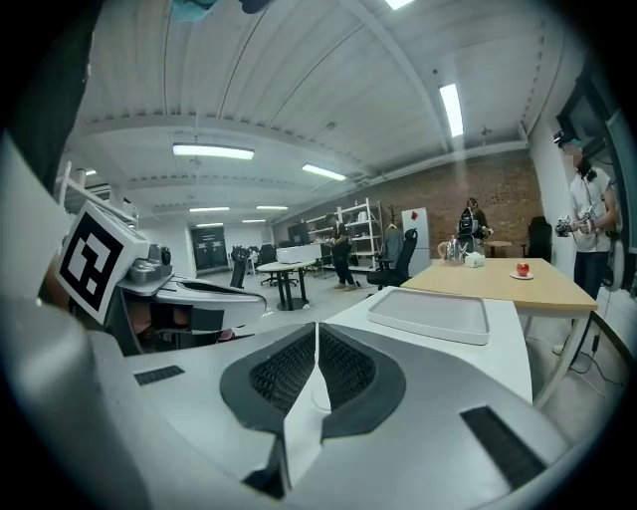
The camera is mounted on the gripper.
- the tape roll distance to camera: not visible
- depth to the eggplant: not found
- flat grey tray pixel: column 430, row 313
